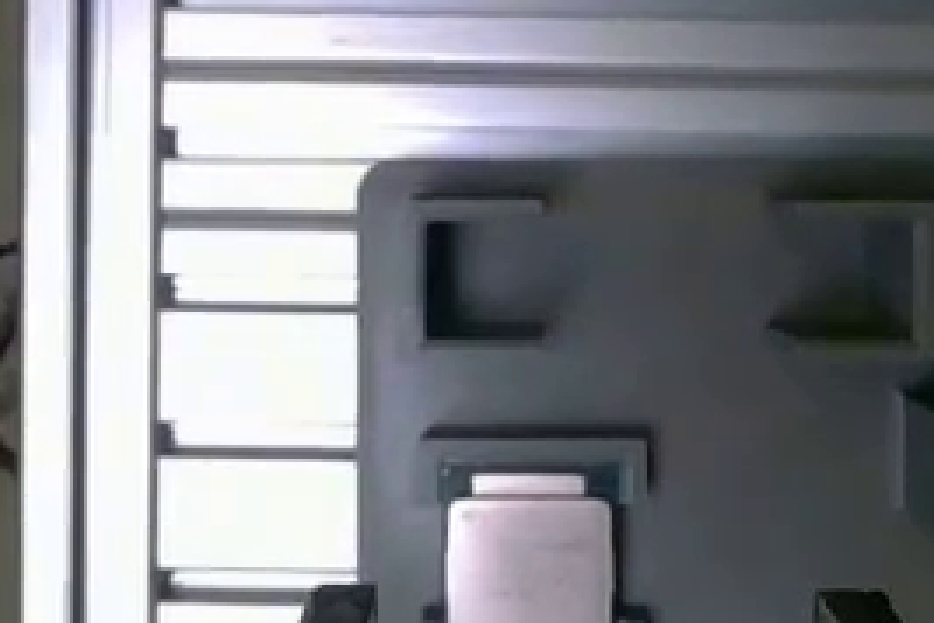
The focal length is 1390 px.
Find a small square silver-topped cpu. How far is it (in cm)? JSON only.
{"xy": [526, 558], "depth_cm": 35.1}
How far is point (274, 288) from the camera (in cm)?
37.3
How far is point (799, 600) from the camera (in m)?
0.367
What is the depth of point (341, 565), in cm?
37.2
